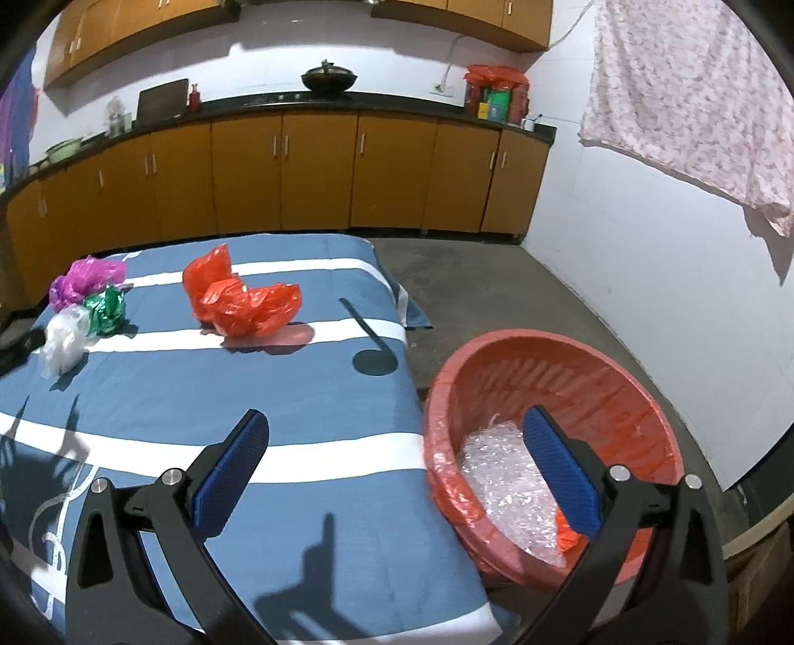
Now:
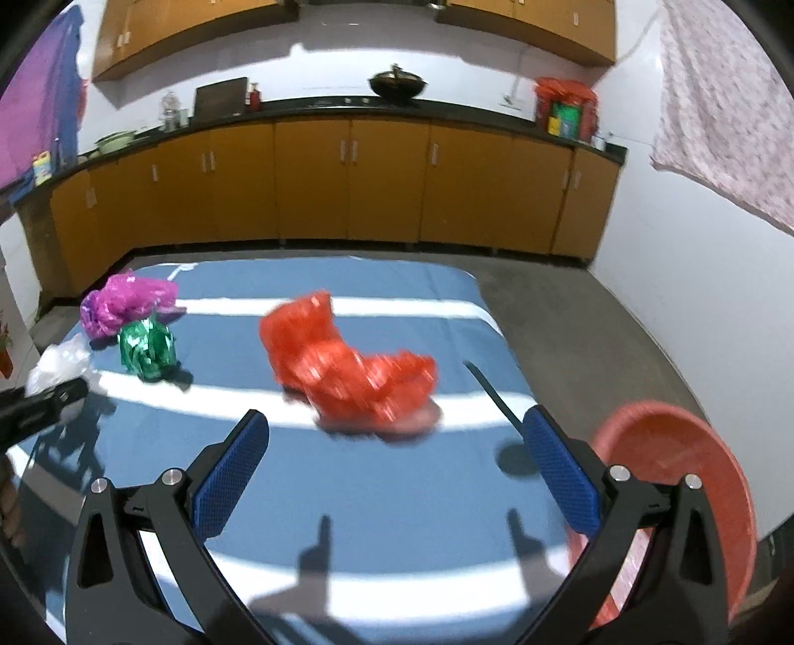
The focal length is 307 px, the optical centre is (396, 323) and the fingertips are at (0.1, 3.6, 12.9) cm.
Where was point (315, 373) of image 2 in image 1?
[214, 299]
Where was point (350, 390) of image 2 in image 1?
[238, 310]
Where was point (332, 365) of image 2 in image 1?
[225, 293]
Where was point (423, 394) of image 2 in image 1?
[292, 313]
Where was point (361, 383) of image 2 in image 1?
[245, 304]
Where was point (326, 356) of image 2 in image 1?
[223, 288]
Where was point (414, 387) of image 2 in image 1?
[286, 308]
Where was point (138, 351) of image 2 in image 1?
[97, 310]
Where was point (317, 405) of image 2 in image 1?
[219, 326]
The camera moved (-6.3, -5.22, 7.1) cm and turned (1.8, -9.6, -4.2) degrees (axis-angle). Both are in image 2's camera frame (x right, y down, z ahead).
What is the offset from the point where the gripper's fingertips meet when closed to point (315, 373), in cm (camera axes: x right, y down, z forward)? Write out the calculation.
Same point in image 1: (214, 299)
Lens distortion: too large to triangulate
Depth by eye ~ 17.6 cm
Right of the camera ~ -4.8 cm
Down from the camera ~ 3.0 cm
Offset = (right, down, depth) - fingertips = (-4.8, 3.0, 17.6) - (0.1, 3.6, 12.9) = (-4.9, -0.6, 4.7) cm
Would closing now pinch that exact spot? no
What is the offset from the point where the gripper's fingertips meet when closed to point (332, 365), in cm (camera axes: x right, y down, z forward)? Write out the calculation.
Same point in image 1: (225, 293)
Lens distortion: too large to triangulate
Depth by eye ~ 17.7 cm
Right of the camera = (x - centre x) * depth / focal length = (332 - 396) * 17.7 / 307 = -3.7 cm
Down from the camera = (y - centre y) * depth / focal length = (365 - 323) * 17.7 / 307 = 2.4 cm
Offset = (right, down, depth) - fingertips = (-3.7, 2.4, 17.7) - (0.1, 3.6, 12.9) = (-3.8, -1.2, 4.8) cm
Would closing now pinch that exact spot? no
